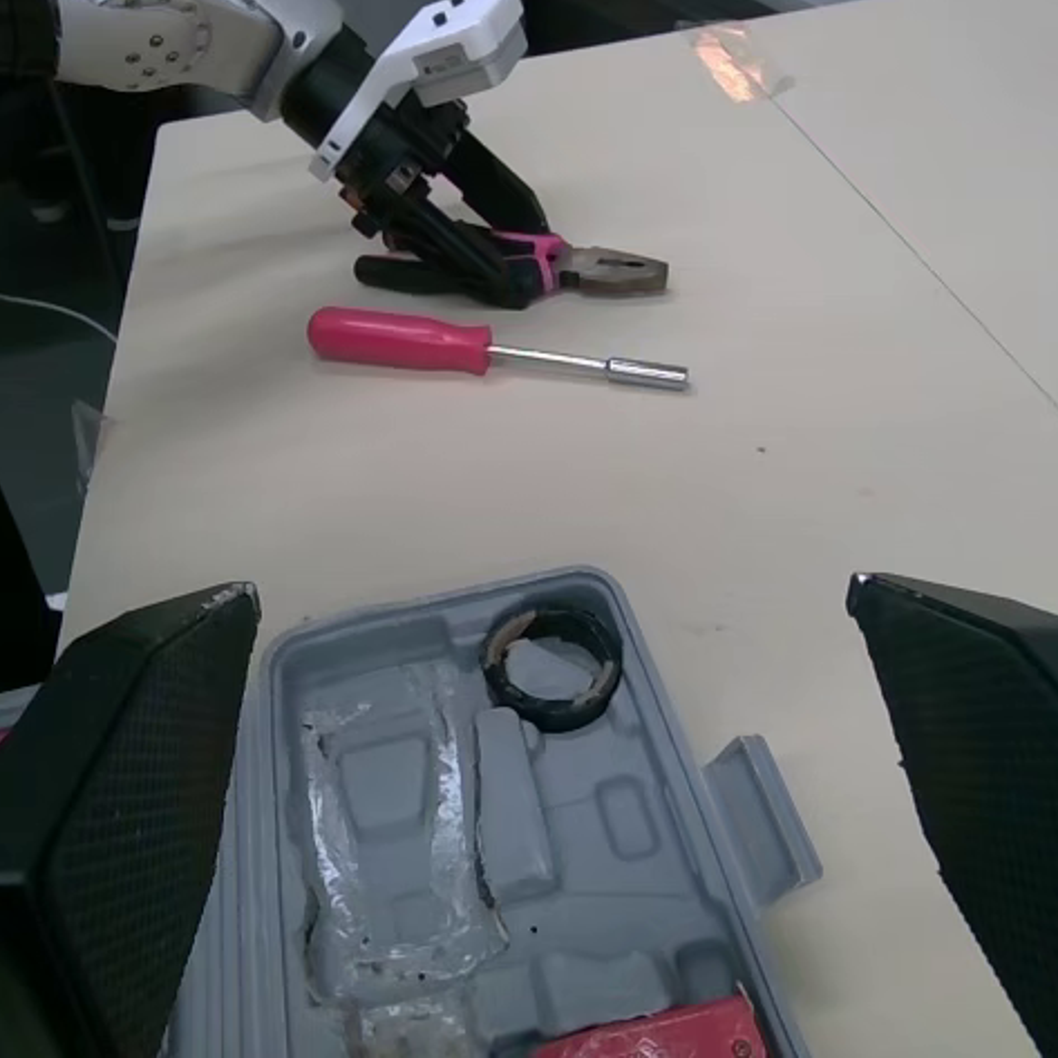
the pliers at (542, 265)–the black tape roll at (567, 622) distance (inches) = 8.2
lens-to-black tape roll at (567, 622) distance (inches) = 12.3
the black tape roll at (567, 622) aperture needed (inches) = 1.9
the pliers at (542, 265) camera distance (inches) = 17.4
